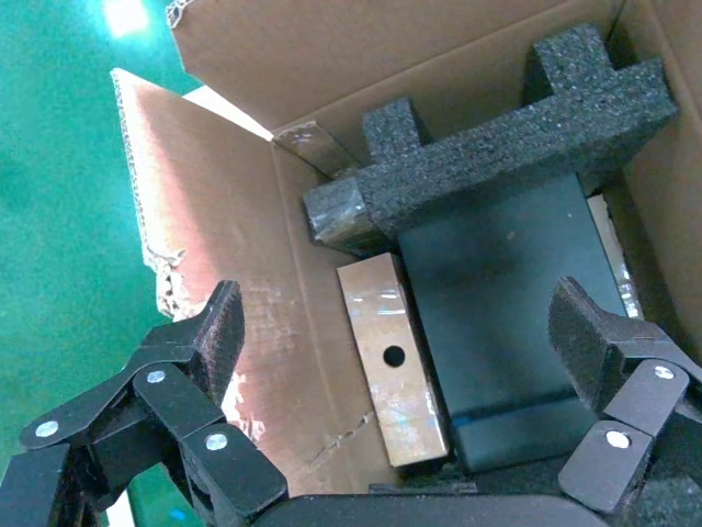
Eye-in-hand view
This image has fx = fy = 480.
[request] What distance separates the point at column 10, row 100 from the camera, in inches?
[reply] 19.3 in.
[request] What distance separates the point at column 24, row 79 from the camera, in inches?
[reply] 19.1 in.
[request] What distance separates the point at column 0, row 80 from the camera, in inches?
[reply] 19.4 in.
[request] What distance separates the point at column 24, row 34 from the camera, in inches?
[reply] 19.1 in.
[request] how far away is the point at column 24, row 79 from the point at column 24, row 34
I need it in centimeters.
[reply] 4.4 cm.
